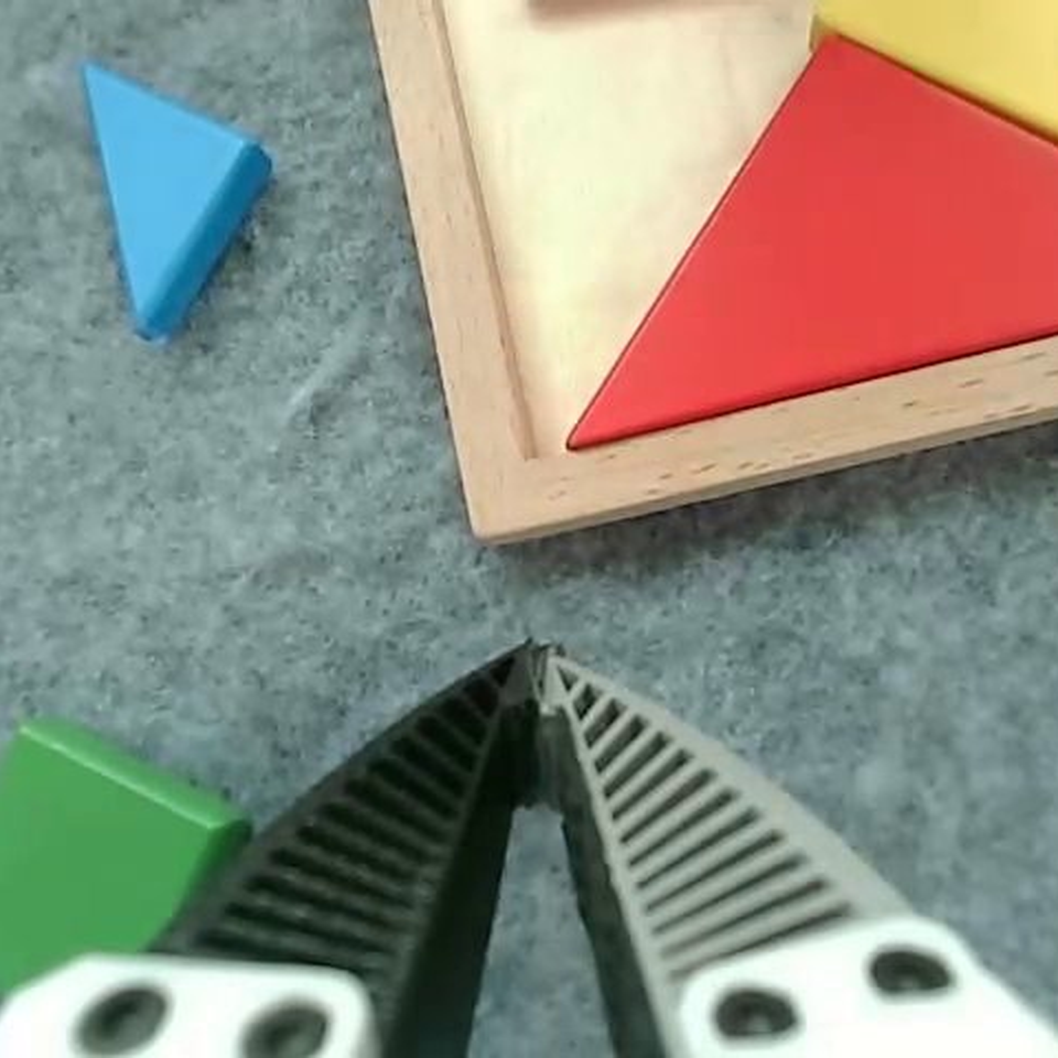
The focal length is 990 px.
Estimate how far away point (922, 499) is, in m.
0.134
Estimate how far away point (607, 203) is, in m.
0.146
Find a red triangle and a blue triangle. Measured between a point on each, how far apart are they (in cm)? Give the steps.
Red triangle: pixel (895, 230), depth ~ 13.2 cm
Blue triangle: pixel (186, 177), depth ~ 15.0 cm
Offset in the image plane ~ 10.2 cm
Depth offset = 15.0 - 13.2 = 1.8 cm
Total distance = sqrt(offset in the image plane**2 + depth offset**2) = sqrt(10.2**2 + 1.8**2) = 10.4 cm
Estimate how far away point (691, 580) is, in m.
0.138
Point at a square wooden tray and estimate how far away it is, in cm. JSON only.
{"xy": [563, 175], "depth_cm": 14.7}
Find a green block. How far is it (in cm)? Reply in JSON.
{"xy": [89, 843], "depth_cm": 13.2}
